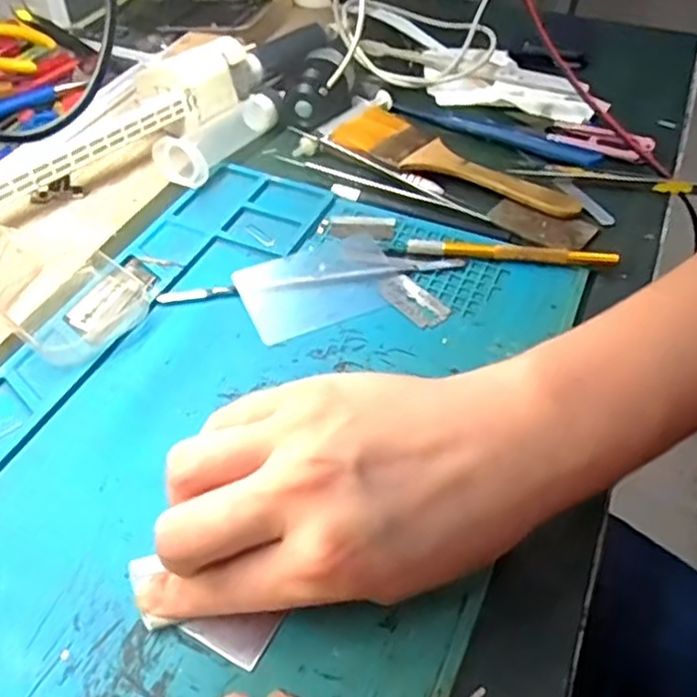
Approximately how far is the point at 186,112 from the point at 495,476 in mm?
345

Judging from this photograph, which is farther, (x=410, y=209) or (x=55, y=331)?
(x=410, y=209)

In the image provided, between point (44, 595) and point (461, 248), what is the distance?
272mm

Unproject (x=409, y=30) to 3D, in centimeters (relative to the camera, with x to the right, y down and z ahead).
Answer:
(5.1, -26.8, 57.5)

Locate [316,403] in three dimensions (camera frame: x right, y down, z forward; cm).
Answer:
(-1.1, 1.9, 23.2)

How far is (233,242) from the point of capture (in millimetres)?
399

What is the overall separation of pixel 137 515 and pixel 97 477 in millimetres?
28

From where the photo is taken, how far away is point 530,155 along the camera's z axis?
46.1 centimetres

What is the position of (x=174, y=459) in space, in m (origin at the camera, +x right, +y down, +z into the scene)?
(-0.059, 0.037, 0.226)

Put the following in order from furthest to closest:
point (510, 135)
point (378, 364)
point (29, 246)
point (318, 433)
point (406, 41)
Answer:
point (406, 41) > point (510, 135) > point (29, 246) > point (378, 364) > point (318, 433)

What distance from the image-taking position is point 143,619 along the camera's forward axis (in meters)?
0.250

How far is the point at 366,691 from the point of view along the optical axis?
23.8 cm

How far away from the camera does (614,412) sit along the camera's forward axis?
22.7 cm

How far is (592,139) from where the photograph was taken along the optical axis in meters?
0.468

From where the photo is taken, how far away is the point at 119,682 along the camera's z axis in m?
0.238

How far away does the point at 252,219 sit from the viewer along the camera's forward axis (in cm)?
41.5

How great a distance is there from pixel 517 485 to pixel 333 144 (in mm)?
295

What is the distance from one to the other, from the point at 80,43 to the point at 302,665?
51.1 centimetres

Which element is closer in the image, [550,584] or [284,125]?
[550,584]

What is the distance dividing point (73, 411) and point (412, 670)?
190 millimetres

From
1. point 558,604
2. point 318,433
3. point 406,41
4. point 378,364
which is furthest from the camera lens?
point 406,41

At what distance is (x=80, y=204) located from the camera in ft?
1.419

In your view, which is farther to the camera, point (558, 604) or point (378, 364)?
point (378, 364)
